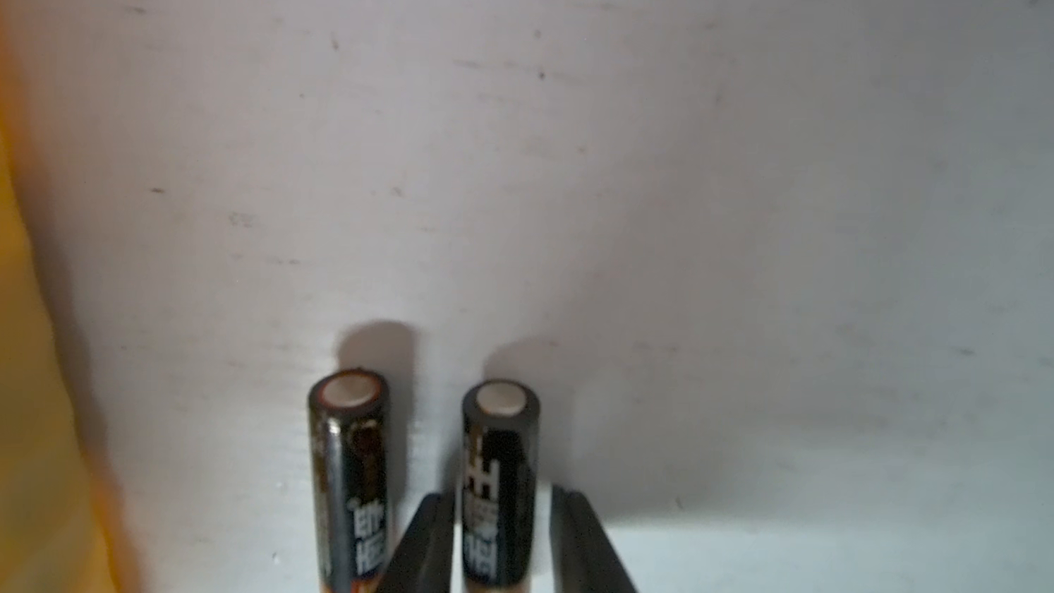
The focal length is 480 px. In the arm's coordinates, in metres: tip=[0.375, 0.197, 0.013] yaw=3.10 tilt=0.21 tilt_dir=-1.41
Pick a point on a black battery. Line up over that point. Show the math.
Black battery: pixel (497, 487)
Going straight down, the gripper lands at: (497, 519)
Error right in the image ≈ 0.000 m
Error up in the image ≈ 0.017 m
Image right, in the arm's axes = (cos(yaw), sin(yaw)) = (cos(3.10), sin(3.10)) = (-0.999, 0.042)
Image up, in the arm's axes = (-sin(yaw), cos(yaw)) = (-0.042, -0.999)
Move = error right × image right + error up × image up = 0.000 × (-0.999, 0.042) + 0.017 × (-0.042, -0.999) = (-0.001, -0.017) m
New position = tip + move = (0.375, 0.197) + (-0.001, -0.017) = (0.374, 0.180) m
Length of the move = √((-0.001)² + (-0.017)²) = 0.017 m
Lined up before moving (within 0.02 m)? 0.017 < 0.02, so yes
